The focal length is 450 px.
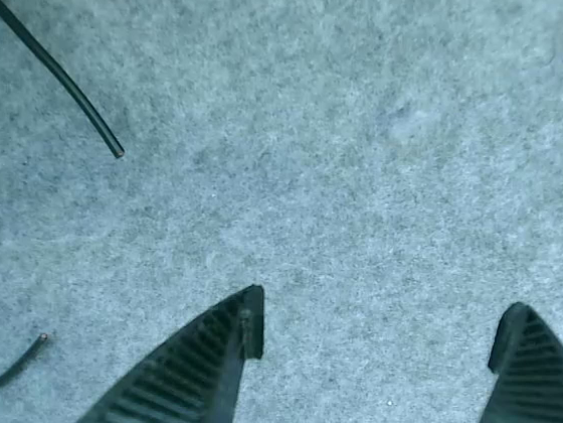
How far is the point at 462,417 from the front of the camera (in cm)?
22.5

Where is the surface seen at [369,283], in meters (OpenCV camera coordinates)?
(0.040, 0.033, 0.207)

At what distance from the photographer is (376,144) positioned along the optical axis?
0.190m

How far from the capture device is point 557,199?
189mm

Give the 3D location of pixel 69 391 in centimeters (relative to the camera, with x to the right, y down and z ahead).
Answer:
(-10.7, 9.1, 23.4)

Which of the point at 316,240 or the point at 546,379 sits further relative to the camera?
the point at 316,240

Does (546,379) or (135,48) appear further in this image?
(135,48)

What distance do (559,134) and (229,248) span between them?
147 millimetres

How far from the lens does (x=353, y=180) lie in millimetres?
195

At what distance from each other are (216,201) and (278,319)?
0.209 feet

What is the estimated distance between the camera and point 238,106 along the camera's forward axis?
0.620 ft

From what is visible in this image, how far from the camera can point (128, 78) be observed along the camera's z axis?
0.190 metres

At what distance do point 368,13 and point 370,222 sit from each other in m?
0.085

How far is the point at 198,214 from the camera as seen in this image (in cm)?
20.3

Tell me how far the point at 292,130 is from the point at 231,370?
11.4cm

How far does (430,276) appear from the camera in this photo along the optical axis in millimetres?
203

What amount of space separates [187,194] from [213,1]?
0.260 feet

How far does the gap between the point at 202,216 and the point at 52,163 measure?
2.67 inches

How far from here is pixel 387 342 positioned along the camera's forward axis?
21.5cm

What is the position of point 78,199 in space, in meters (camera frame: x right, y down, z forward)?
(-0.089, -0.005, 0.204)

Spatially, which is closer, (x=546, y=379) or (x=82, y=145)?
(x=546, y=379)
